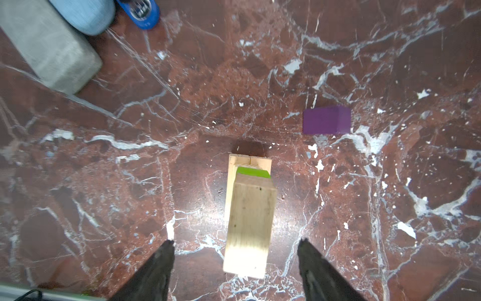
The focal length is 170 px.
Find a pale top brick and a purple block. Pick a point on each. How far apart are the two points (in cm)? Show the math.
Pale top brick: at (250, 221), depth: about 11.4 cm
Purple block: at (326, 120), depth: about 19.5 cm
Offset across the image: about 12.3 cm
Depth offset = 19.5 - 11.4 = 8.1 cm
Straight-line distance = sqrt(offset across the image^2 + depth offset^2) = sqrt(12.3^2 + 8.1^2) = 14.7 cm
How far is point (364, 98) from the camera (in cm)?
21.0
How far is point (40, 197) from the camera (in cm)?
26.2
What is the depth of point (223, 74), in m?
0.223
